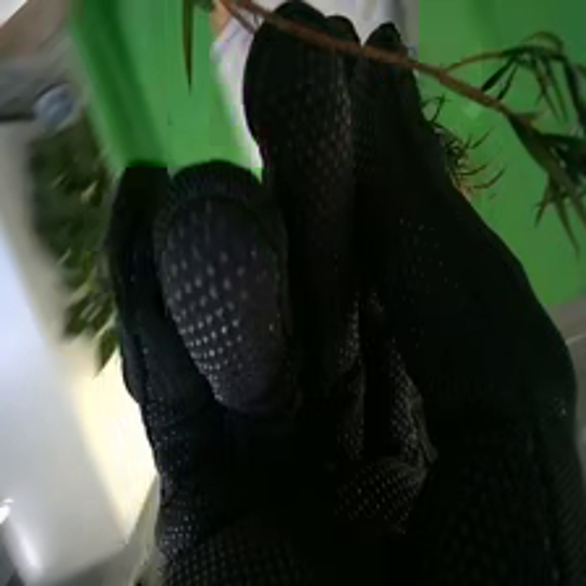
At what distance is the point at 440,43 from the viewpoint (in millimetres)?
1094

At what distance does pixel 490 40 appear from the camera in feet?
3.607

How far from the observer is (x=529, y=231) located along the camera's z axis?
122.9 centimetres

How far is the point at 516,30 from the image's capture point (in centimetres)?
109.2

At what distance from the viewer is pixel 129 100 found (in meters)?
1.165

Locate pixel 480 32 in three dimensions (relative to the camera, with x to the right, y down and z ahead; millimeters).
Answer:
(688, -543, 1094)

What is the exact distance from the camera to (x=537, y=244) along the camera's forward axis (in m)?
1.237

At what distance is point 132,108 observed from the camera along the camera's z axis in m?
1.171

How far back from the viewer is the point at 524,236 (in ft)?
4.043

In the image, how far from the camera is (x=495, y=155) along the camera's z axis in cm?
117.2
